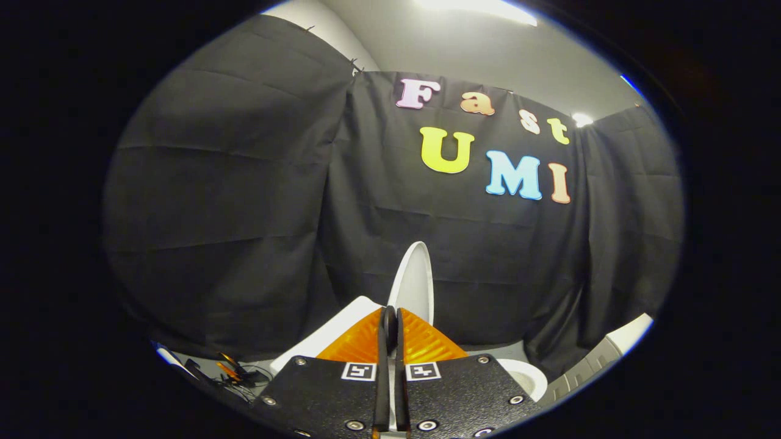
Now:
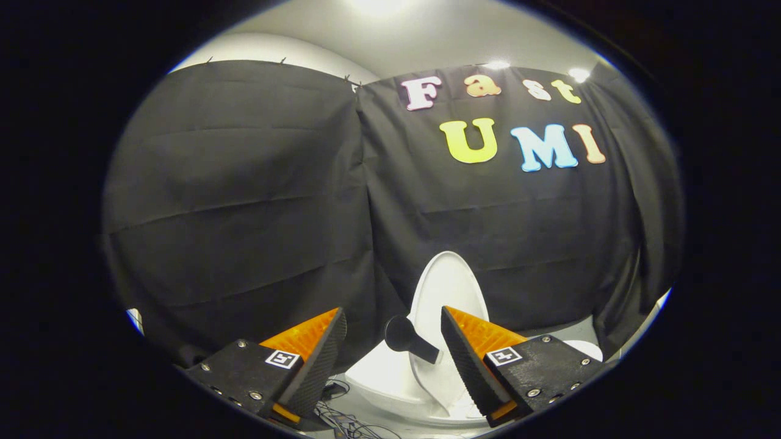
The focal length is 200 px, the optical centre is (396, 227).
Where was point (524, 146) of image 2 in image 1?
[495, 169]
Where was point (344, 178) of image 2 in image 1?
[308, 154]
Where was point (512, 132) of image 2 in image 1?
[488, 153]
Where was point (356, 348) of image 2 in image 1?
[278, 336]
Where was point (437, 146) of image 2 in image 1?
[411, 146]
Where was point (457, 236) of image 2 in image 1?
[405, 238]
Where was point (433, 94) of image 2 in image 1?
[427, 97]
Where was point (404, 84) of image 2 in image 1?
[403, 81]
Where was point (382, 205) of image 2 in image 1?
[336, 191]
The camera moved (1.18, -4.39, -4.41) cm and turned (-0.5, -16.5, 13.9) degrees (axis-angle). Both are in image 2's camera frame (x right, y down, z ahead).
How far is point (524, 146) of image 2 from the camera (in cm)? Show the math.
In image 1: (495, 169)
Lens distortion: too large to triangulate
Depth ≈ 86.1 cm
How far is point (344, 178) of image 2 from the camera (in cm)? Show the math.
In image 1: (308, 154)
Lens distortion: too large to triangulate
Depth ≈ 100.1 cm
